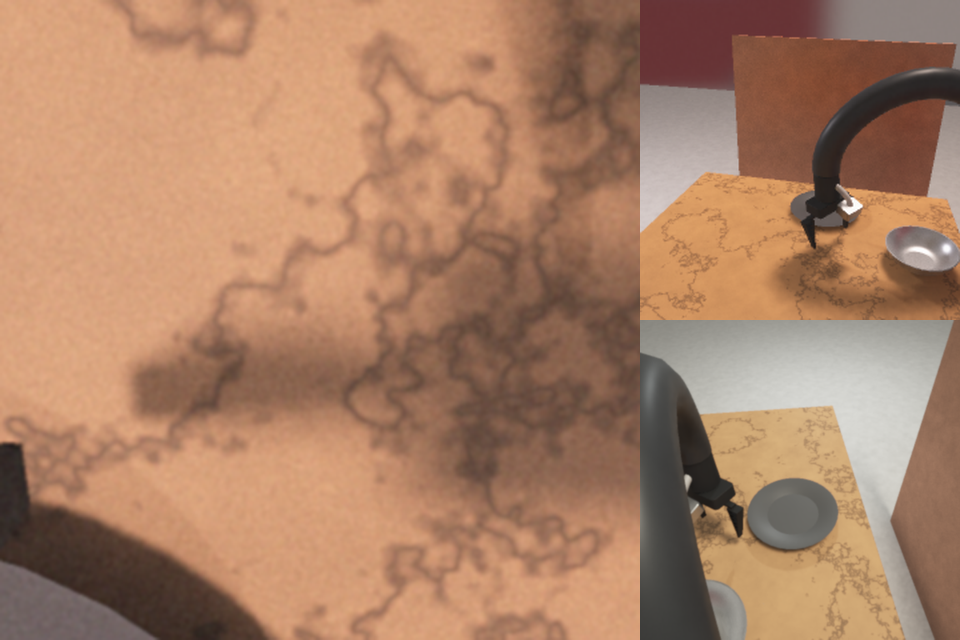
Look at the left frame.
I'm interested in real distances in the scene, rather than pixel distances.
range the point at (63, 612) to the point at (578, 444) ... 108 millimeters.
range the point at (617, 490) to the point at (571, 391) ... 24 millimeters.
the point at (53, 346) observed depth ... 128 millimeters.
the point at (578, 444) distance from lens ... 127 millimeters.
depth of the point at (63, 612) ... 125 millimeters.
